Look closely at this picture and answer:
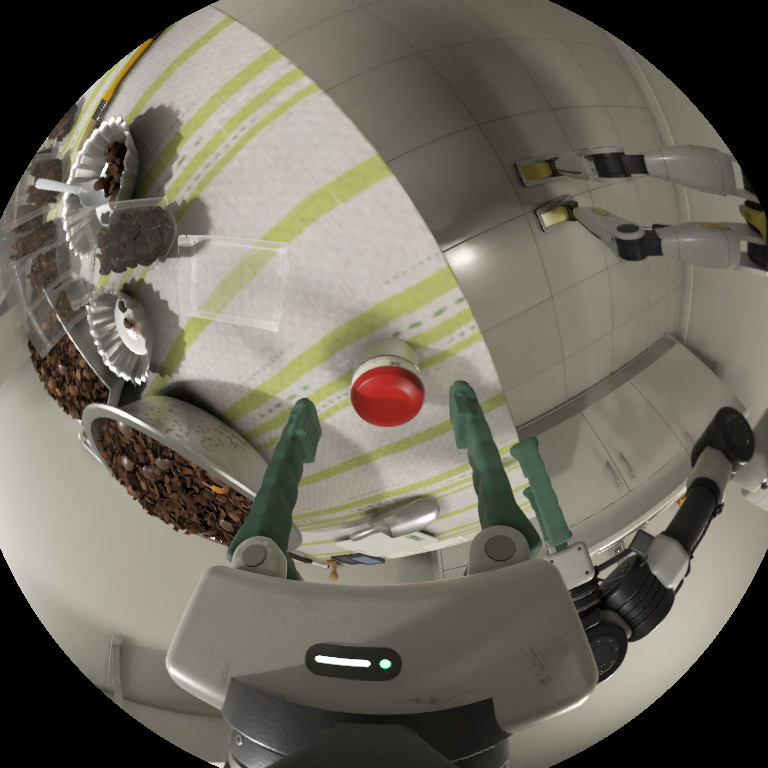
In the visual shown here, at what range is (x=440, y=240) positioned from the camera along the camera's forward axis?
2.681 ft

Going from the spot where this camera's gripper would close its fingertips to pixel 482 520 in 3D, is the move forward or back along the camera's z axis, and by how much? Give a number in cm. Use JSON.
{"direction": "back", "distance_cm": 9.2}

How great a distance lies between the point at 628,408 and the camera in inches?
37.56

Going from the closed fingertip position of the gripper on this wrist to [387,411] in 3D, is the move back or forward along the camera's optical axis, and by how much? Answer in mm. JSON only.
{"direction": "forward", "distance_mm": 26}

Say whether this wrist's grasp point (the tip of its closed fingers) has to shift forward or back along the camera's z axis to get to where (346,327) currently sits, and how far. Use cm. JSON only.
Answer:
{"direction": "forward", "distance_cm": 4.8}

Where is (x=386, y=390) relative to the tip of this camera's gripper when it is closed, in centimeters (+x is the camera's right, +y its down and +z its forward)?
(0.3, -1.4, 1.3)

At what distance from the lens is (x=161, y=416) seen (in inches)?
8.20

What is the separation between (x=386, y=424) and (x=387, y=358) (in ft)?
0.185

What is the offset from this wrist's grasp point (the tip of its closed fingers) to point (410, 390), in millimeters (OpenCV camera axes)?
(21, -14, 15)

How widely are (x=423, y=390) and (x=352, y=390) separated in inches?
2.23

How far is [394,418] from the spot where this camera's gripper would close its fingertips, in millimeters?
34

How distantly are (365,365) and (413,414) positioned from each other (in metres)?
0.057

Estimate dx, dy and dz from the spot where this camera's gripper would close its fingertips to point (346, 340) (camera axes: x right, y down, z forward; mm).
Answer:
(-34, -60, 56)

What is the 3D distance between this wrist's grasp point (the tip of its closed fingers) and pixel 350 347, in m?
0.086

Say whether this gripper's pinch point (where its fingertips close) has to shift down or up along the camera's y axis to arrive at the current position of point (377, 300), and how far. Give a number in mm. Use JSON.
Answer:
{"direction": "up", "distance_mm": 91}

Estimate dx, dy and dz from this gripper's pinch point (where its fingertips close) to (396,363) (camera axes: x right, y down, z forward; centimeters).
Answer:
(1.0, -3.5, 1.7)

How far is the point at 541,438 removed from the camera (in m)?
1.237

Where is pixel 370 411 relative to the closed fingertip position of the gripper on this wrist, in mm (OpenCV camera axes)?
(-10, 3, 26)

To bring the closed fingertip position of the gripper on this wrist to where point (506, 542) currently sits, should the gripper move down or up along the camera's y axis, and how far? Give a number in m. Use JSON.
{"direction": "down", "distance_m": 0.027}

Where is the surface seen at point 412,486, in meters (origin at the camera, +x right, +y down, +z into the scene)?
(0.047, 0.169, 0.390)
